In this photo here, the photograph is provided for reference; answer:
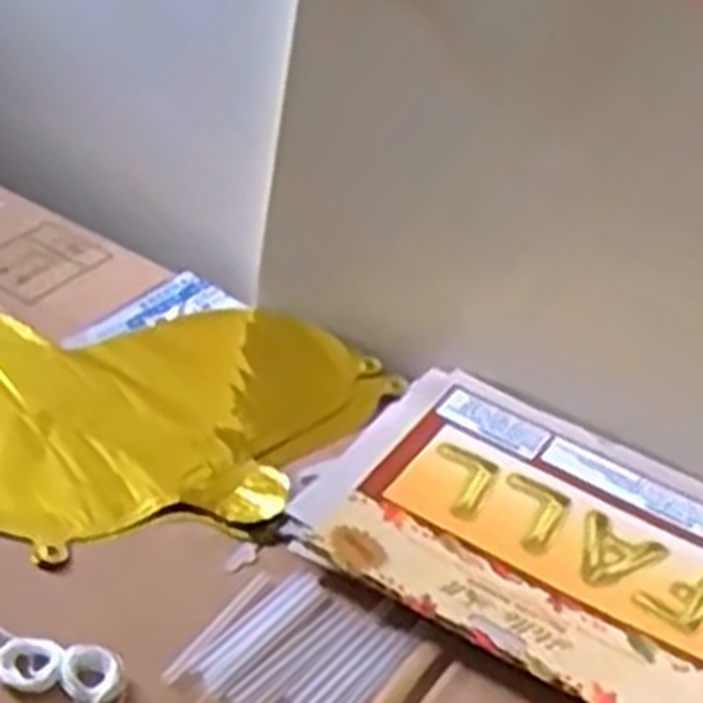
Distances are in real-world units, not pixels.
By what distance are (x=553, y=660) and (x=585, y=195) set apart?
12.30 inches

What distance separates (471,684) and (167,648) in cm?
13.5

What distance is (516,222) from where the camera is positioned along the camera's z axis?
2.526 feet

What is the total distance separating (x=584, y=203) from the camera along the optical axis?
76.6 cm

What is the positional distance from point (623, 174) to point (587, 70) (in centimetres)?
6.4

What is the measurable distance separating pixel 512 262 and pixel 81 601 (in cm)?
35.6

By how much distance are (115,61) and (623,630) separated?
82.0 cm

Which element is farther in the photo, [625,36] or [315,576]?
[625,36]

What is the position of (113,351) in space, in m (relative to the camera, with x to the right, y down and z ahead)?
(-0.134, 0.000, 0.704)

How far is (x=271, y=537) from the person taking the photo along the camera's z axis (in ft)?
1.990

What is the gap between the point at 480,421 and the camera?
26.97 inches

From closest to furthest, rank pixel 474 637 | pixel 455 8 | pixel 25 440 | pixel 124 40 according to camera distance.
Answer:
pixel 474 637
pixel 25 440
pixel 455 8
pixel 124 40

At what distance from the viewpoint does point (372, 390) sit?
2.367 ft

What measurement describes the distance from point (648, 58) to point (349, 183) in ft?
0.574

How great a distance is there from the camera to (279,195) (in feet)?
2.409

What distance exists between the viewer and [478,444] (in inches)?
26.23

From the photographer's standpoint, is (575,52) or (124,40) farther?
(124,40)

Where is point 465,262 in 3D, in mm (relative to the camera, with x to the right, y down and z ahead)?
(68, -53, 778)

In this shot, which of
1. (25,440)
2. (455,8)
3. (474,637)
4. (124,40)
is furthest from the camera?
(124,40)

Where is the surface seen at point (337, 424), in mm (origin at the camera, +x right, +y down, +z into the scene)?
(-8, 40, 682)

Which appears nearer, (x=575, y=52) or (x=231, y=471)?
(x=231, y=471)

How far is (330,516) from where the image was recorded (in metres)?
0.609

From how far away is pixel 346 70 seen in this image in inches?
27.26
